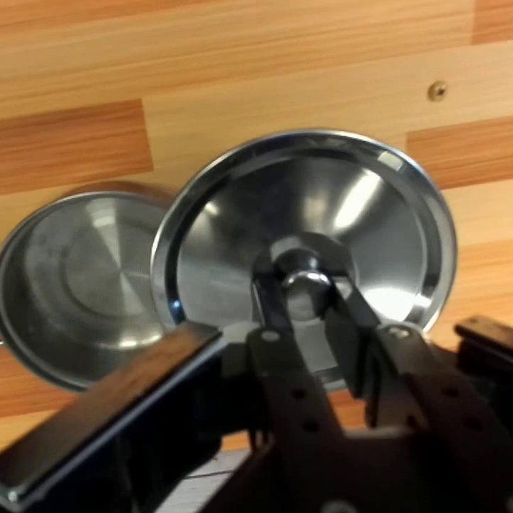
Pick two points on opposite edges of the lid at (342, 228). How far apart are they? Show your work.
Physical size ≈ 9.9 cm
Edges: (159, 228), (453, 229)
Size in pixels = √((453 - 159)² + (229 - 228)²) = 294 px
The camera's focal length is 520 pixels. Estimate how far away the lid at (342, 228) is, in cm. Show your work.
Distance from the camera = focal length × physical size / size in pixels = 520 × 9.9 / 294 = 17.5 cm
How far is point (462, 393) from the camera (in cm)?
9.5
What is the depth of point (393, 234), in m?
0.178
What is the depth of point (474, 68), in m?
0.208
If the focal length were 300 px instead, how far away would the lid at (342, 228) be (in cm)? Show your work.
Distance from the camera = focal length × physical size / size in pixels = 300 × 9.9 / 294 = 10.1 cm
